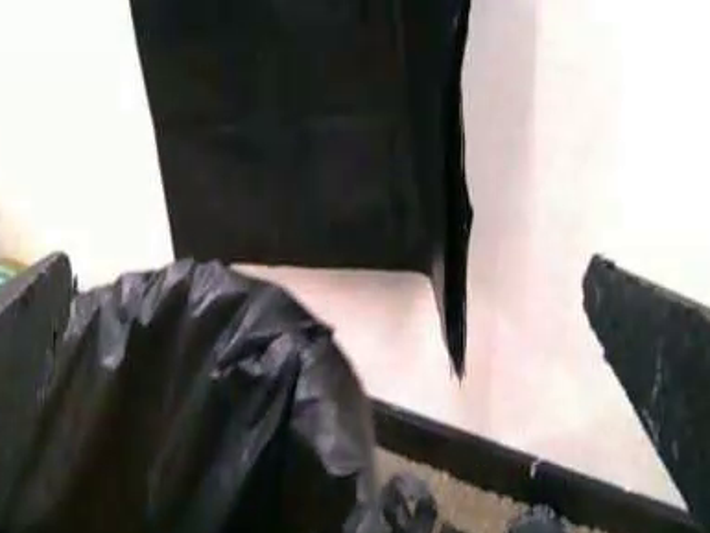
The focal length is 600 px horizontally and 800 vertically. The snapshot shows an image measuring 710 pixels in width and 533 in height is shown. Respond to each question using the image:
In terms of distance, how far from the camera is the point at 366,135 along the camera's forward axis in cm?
46.0

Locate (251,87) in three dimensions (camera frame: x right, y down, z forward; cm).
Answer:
(-7.7, -10.0, 43.8)

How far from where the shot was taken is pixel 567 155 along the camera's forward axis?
456 mm

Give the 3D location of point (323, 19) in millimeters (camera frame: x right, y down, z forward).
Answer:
(-23, -128, 415)

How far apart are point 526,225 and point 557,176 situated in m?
0.042

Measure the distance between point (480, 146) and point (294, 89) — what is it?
0.480 feet

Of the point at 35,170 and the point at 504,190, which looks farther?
the point at 35,170

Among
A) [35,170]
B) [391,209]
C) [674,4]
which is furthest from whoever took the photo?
[35,170]

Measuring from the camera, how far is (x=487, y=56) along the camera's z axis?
440 mm

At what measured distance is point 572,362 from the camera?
54.4 centimetres

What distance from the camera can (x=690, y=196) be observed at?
1.449ft

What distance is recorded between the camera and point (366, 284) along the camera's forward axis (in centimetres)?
58.7

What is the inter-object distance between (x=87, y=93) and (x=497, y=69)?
387 mm

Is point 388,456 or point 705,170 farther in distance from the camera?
point 388,456

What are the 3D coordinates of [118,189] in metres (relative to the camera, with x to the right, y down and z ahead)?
(-0.256, -0.064, 0.621)

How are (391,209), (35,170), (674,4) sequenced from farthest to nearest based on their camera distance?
(35,170), (391,209), (674,4)

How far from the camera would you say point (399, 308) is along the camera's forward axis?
23.15 inches

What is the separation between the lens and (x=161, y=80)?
0.429m

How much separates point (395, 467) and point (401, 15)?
390mm

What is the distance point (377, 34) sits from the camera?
1.376 ft

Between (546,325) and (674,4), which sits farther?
(546,325)

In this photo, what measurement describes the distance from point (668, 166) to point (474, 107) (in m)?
0.129

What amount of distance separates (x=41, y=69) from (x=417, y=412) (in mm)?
474
